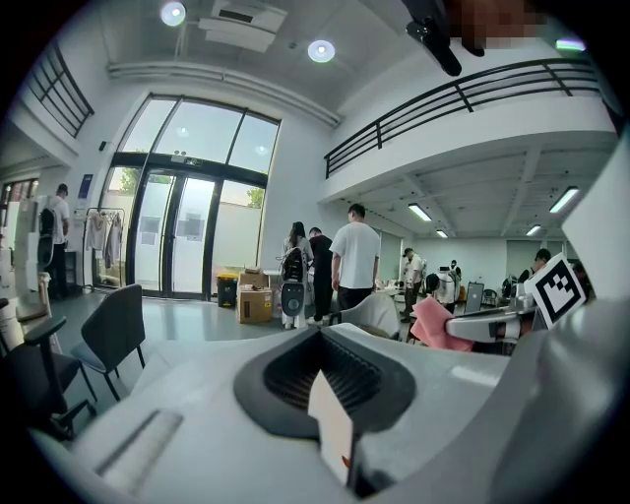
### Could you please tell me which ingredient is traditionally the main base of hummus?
Chickpeas

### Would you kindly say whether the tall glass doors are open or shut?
They are shut

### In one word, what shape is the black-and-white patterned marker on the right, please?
Square

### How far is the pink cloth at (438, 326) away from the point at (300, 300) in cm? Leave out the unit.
179

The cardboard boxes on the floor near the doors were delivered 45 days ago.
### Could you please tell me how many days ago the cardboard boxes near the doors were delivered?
The cardboard boxes were delivered 45 days ago.

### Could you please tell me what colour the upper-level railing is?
Black

